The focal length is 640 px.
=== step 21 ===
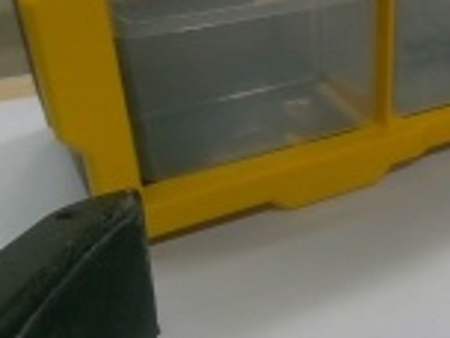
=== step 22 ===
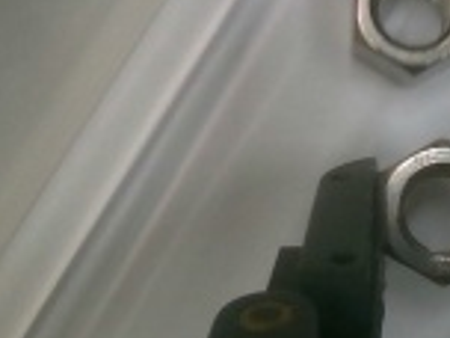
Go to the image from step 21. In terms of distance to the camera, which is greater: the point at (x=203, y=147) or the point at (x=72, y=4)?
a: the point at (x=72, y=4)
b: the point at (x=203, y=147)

b

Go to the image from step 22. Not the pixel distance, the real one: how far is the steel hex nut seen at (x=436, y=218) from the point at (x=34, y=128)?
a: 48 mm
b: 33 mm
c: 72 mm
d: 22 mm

c

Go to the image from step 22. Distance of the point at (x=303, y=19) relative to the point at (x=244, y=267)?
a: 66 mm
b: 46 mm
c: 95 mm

b

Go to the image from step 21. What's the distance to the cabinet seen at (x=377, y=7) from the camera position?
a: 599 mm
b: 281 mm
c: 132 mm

b

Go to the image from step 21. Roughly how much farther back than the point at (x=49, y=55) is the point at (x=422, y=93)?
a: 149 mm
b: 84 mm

b

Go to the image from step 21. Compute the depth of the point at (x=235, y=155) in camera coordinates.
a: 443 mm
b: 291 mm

b

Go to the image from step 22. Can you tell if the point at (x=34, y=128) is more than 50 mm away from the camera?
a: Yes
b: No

a

